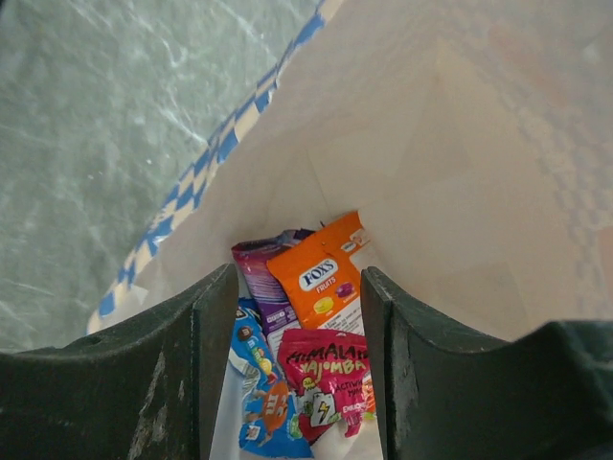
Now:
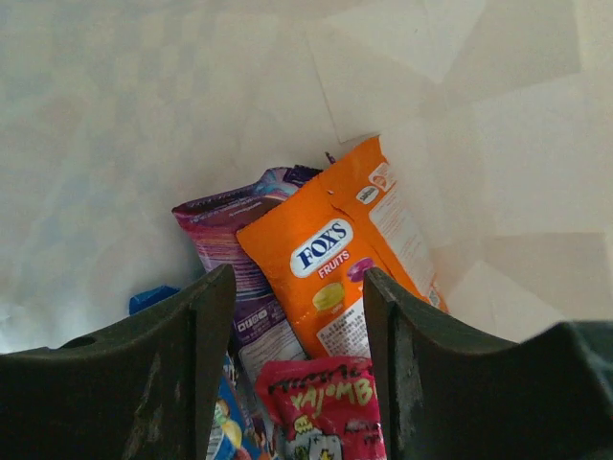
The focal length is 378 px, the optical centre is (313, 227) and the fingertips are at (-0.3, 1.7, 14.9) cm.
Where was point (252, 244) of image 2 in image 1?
[275, 270]
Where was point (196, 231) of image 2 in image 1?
[244, 261]
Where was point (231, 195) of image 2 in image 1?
[263, 242]
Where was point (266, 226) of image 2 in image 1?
[284, 260]
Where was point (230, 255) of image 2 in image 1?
[262, 275]
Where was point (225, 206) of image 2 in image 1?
[260, 248]
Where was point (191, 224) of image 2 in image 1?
[240, 257]
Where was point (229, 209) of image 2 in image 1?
[262, 249]
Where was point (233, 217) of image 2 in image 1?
[264, 254]
